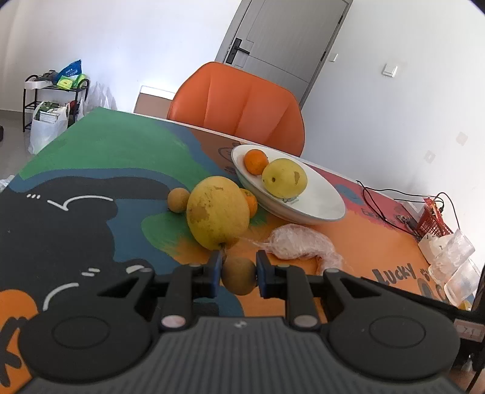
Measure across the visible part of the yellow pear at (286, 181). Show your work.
True size: about 6.4 cm
Endpoints: (268, 163), (299, 194)
Apparent size = sqrt((299 - 268)^2 + (194 - 163)^2) = 44 px
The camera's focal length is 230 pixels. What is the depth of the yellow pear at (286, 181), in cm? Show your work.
Depth = focal length * true size / apparent size = 230 * 6.4 / 44 = 33.5 cm
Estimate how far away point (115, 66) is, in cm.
137.7
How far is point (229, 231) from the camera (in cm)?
18.8
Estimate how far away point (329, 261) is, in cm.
23.8
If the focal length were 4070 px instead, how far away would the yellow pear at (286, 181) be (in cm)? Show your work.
Depth = focal length * true size / apparent size = 4070 * 6.4 / 44 = 592.0 cm
